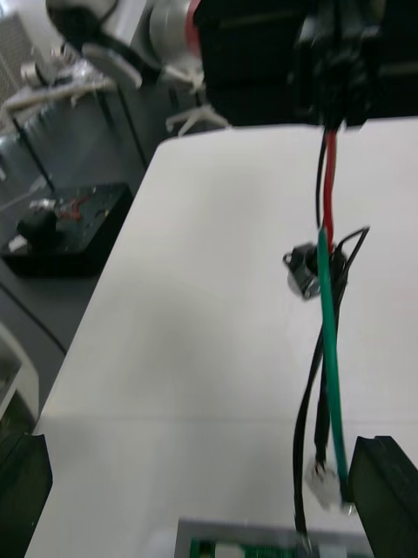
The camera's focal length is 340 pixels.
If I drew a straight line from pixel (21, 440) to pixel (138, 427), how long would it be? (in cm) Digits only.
38.7
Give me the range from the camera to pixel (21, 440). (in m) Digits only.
0.081
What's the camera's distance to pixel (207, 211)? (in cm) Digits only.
75.3
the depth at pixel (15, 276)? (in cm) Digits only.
201.9
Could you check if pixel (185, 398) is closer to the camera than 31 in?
Yep
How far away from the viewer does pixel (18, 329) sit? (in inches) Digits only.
67.5
